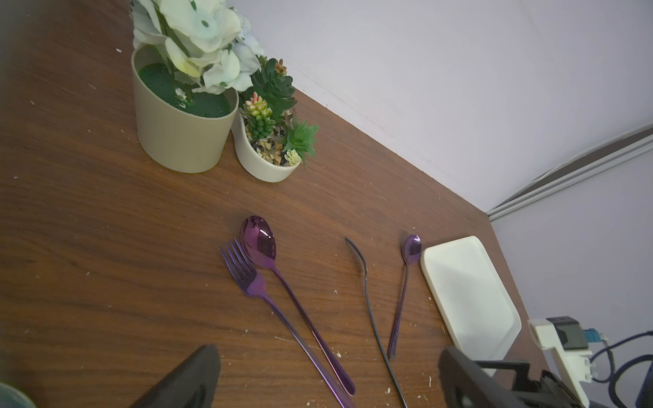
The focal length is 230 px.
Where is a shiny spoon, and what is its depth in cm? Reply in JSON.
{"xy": [411, 251], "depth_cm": 42.2}
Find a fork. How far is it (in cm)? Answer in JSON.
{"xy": [248, 278], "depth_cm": 24.6}
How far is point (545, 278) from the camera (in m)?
0.662
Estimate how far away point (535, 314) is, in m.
0.665
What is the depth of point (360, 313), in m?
0.320
